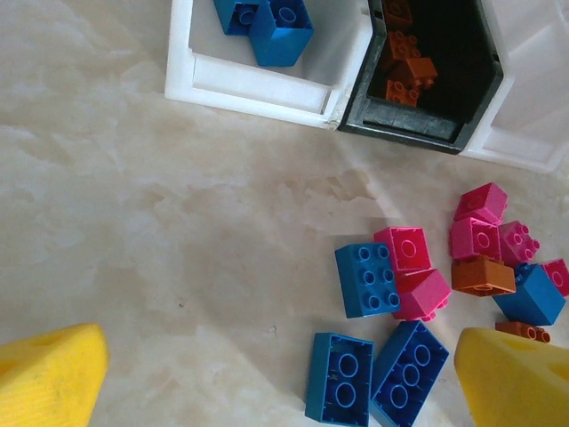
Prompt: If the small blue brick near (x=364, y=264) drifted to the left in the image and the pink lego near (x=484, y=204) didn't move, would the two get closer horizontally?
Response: no

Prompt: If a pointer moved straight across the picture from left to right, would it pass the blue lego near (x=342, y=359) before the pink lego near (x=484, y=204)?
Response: yes

